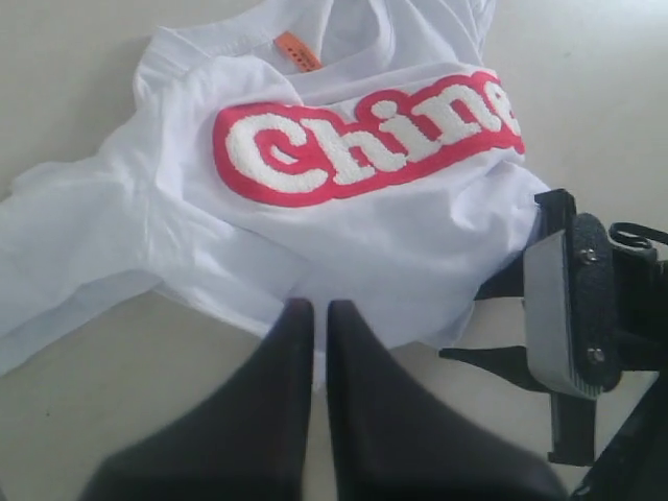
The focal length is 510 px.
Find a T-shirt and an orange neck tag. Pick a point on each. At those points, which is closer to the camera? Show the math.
T-shirt: at (365, 240), depth ~ 28.3 cm
Orange neck tag: at (297, 50), depth ~ 35.1 cm
Depths: 28.3 < 35.1
Closer to the camera: T-shirt
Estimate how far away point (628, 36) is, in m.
0.51
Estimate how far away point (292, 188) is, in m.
0.28
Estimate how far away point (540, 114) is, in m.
0.46
